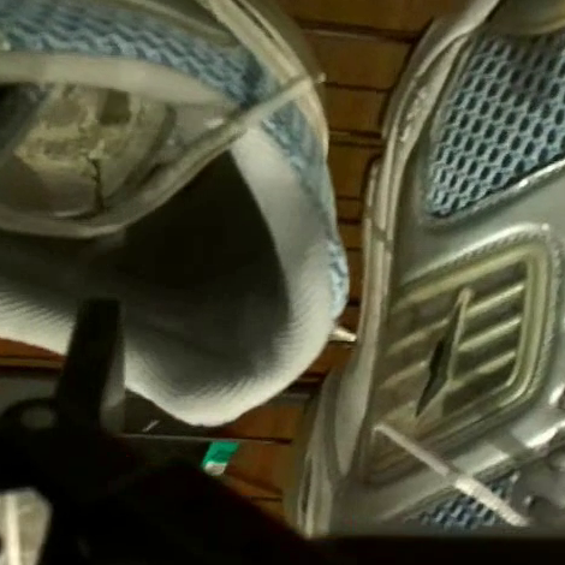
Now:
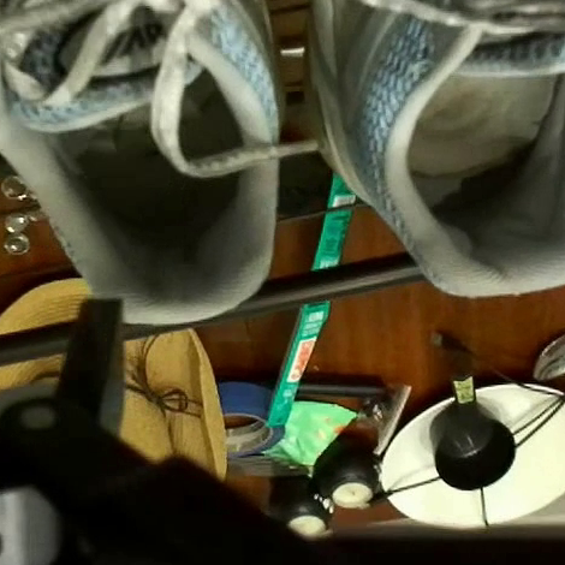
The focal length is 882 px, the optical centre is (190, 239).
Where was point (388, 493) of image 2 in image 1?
out of view
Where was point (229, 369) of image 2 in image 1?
out of view
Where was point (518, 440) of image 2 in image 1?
out of view
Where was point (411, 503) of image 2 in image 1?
out of view
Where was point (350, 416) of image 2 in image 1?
out of view
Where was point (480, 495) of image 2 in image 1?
out of view
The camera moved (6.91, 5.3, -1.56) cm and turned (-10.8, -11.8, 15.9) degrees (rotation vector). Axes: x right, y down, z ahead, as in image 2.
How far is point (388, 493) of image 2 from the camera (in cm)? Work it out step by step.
Same point in image 1: out of view, so can't triangulate
Depth by eye ≈ 89.8 cm
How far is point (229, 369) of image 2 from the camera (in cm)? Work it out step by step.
Same point in image 1: out of view, so can't triangulate
Depth by eye ≈ 83.4 cm
